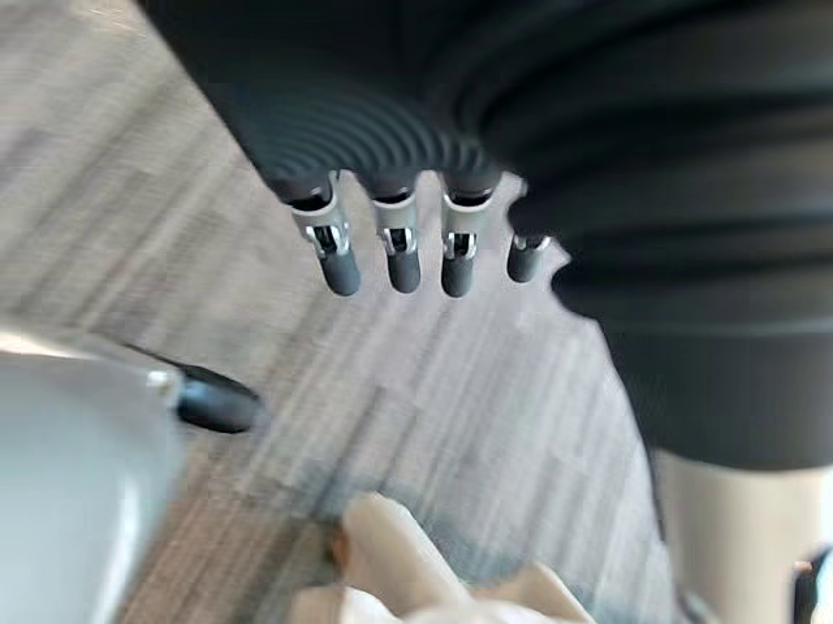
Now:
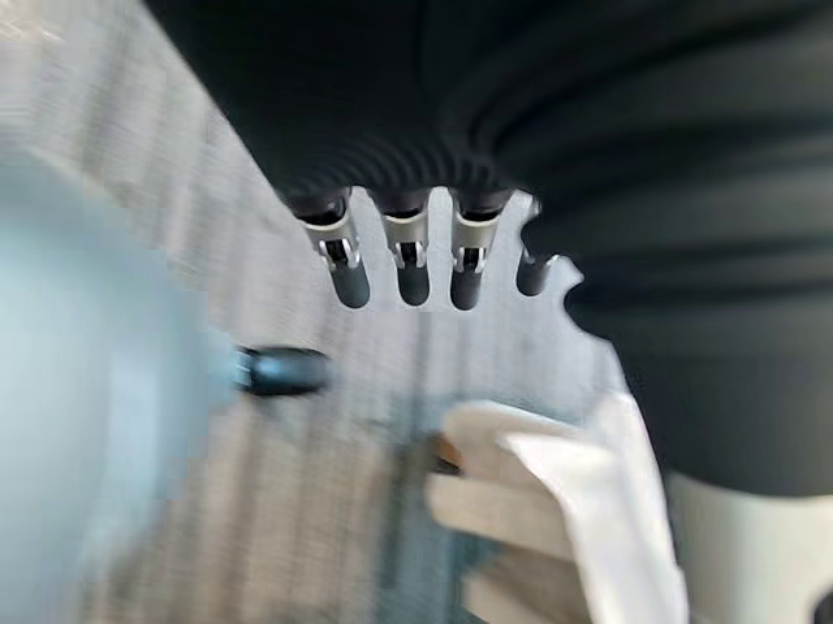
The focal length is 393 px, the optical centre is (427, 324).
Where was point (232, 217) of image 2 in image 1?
[230, 235]
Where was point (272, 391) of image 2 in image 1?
[189, 419]
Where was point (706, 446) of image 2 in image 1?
on the gripper
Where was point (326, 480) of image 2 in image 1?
[202, 531]
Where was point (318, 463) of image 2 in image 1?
[202, 509]
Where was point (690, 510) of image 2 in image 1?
on the gripper
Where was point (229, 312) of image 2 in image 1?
[185, 322]
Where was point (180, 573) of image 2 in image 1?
hidden
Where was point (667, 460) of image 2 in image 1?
on the gripper
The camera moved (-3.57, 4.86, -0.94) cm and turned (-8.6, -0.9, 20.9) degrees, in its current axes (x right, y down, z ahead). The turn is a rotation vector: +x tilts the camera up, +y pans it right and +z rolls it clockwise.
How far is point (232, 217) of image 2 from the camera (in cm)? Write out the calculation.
Match in image 1: (230, 235)
Lens distortion: small
With the camera's turn undone = (230, 235) rotated by (8.6, 0.9, -20.9) degrees = (202, 251)
Disparity in y = 251 − 217 = 34 px
Pixels from centre = 251 − 324 = -73 px
Depth = (focal length × move down − pixels from centre × move ahead) / disparity = (393 × 4.86 − (-73) × (-0.94)) / 34 = (1909.98 − 68.62) / 34 = 1841.36 / 34 = 54.2 cm
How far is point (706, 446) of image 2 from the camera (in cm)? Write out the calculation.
Match in image 1: it moves with the camera, so can't triangulate
Depth by eye ≈ 6.7 cm
